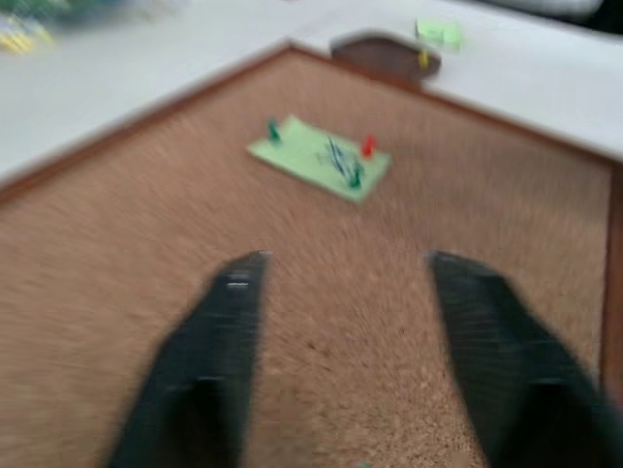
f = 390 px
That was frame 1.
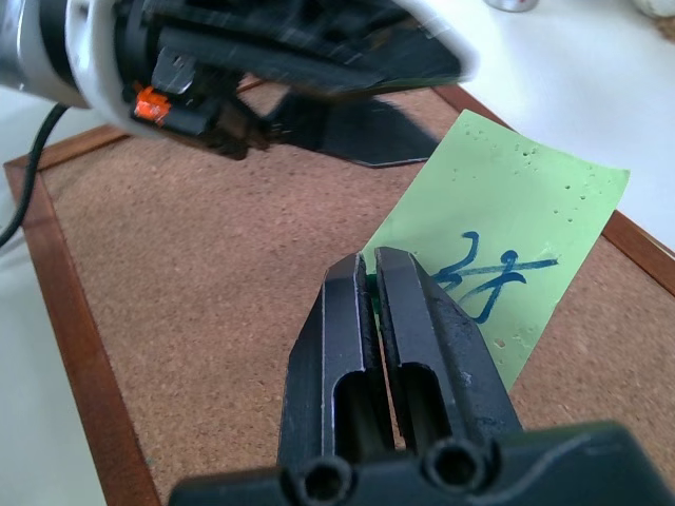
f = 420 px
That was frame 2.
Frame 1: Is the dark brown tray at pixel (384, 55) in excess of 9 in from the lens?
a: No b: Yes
b
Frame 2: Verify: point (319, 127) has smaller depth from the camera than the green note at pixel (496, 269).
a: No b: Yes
a
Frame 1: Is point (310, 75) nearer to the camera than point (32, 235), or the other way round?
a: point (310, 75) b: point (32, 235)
b
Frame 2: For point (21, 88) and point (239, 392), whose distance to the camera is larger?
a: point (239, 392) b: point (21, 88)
a
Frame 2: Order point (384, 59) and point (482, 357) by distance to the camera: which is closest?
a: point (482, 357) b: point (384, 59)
a
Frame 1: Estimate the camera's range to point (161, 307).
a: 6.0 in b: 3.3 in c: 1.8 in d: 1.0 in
a
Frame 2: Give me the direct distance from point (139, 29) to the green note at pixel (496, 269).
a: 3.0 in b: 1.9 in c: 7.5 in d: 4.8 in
d
